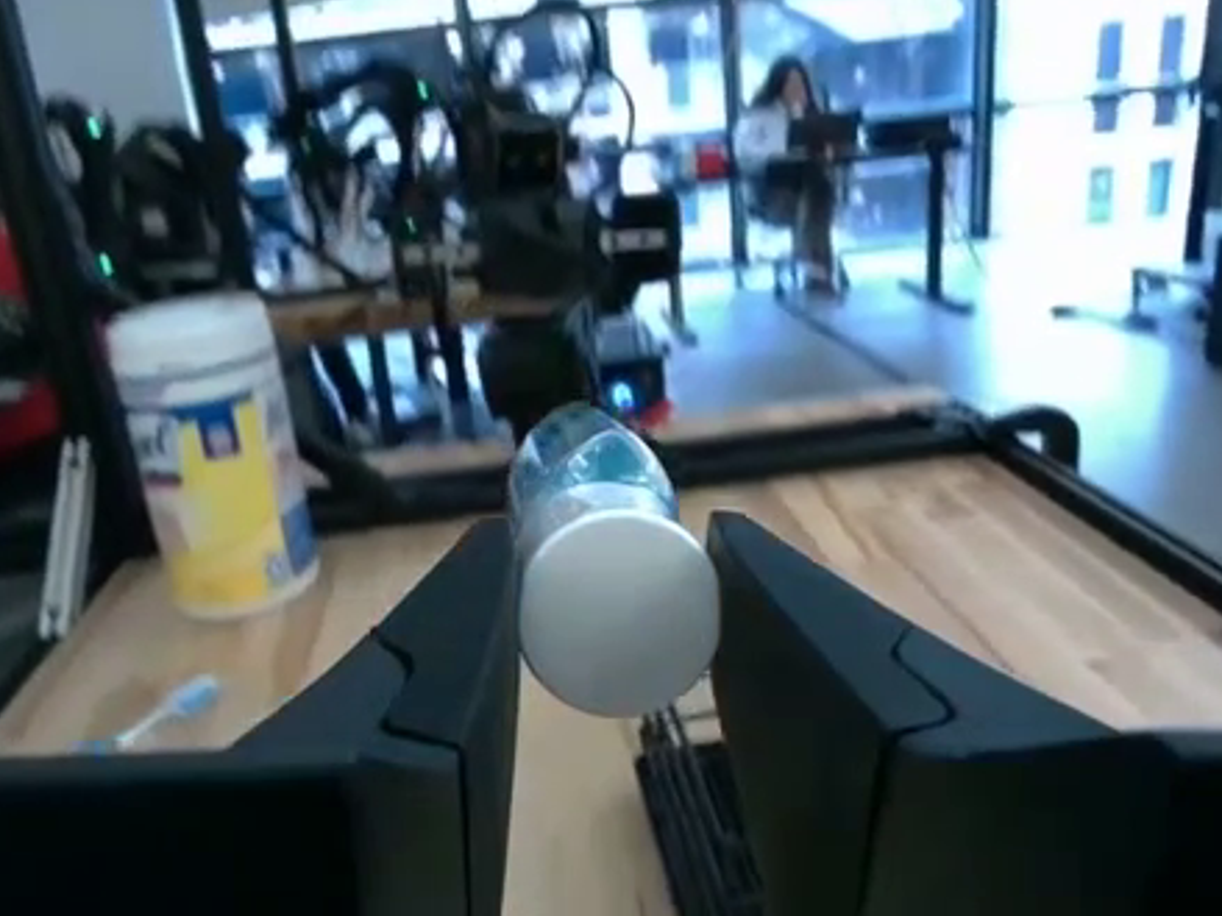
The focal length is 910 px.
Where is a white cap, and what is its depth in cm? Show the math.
Position in the image: (616, 580)
Edge pixels: (617, 510), (617, 716)
Apparent size = 716 - 510 = 206 px
Physical size ~ 2.2 cm
Depth = focal length * physical size / apparent size = 910 * 2.2 / 206 = 9.7 cm
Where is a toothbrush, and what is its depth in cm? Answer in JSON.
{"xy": [190, 700], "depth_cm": 53.0}
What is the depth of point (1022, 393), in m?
3.037
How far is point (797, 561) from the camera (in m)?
0.091
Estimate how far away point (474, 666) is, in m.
0.070
